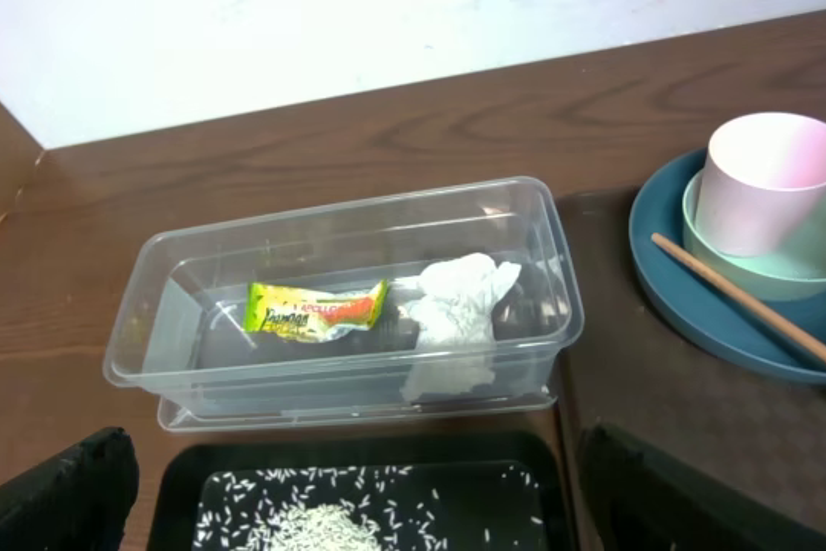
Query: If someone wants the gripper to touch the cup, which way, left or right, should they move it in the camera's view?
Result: right
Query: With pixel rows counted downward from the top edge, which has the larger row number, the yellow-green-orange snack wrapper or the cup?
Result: the yellow-green-orange snack wrapper
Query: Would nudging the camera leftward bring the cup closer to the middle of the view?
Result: no
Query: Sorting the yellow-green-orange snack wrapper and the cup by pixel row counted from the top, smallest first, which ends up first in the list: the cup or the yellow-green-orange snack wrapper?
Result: the cup
